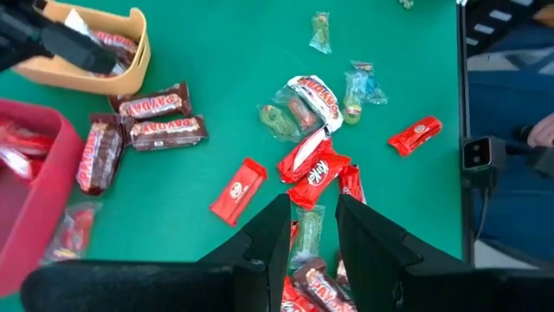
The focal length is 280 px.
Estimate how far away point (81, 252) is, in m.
0.30
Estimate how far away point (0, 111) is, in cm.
29.1
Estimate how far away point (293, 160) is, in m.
0.36
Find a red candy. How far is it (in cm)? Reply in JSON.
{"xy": [305, 193], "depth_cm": 35.0}
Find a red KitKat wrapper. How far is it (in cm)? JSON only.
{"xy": [234, 199], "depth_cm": 33.9}
